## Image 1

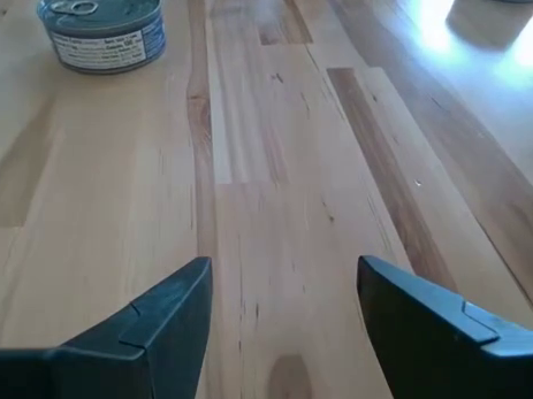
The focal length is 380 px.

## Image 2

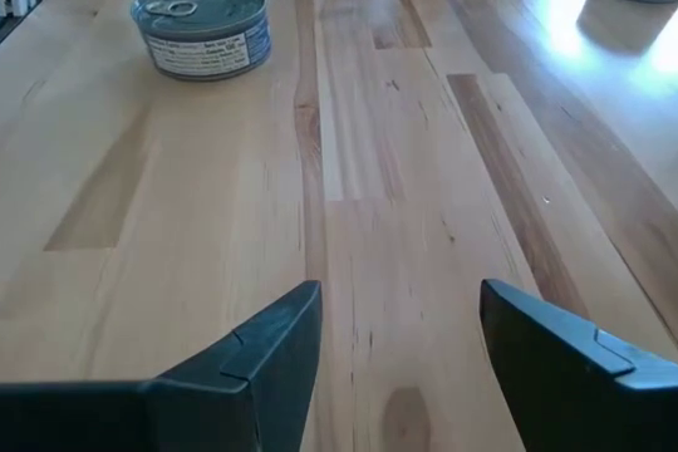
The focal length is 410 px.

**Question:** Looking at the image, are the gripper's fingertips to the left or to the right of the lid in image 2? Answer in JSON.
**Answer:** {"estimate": "right"}

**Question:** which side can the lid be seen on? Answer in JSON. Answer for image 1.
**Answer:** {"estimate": "left"}

